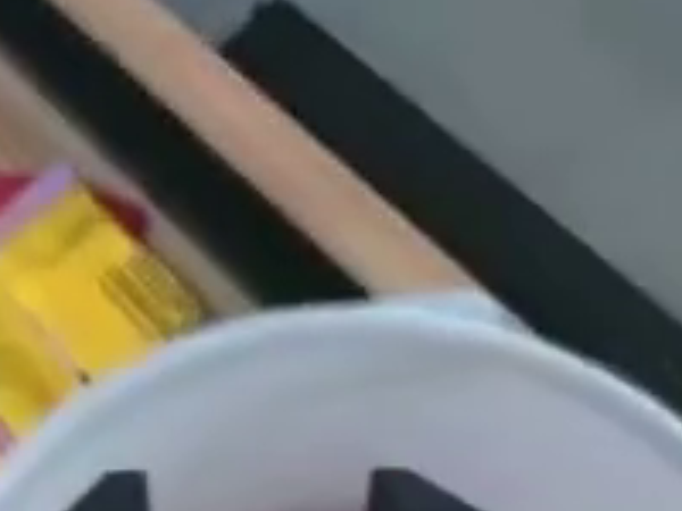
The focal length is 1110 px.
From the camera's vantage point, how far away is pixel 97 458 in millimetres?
176

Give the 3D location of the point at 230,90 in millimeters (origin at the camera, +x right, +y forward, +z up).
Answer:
(-32, 314, 46)

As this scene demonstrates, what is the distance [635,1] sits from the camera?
1328 millimetres

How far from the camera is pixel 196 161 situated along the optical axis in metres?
0.303

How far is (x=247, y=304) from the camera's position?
0.297 metres

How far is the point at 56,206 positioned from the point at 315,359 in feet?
0.481

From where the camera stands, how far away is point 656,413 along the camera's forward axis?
6.49 inches

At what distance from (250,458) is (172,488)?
0.052 ft

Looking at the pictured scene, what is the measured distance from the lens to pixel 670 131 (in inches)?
49.71

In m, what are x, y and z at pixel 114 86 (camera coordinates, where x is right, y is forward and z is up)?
(-0.066, 0.315, 0.048)

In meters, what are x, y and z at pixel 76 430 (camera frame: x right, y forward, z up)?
(-0.042, 0.170, -0.028)

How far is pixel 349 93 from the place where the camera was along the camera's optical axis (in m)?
1.308

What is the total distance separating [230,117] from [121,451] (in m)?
0.148

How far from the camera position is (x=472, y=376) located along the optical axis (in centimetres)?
17.7

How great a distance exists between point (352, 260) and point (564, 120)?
3.376 ft

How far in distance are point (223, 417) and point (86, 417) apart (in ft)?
0.088

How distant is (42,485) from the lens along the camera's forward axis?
170mm
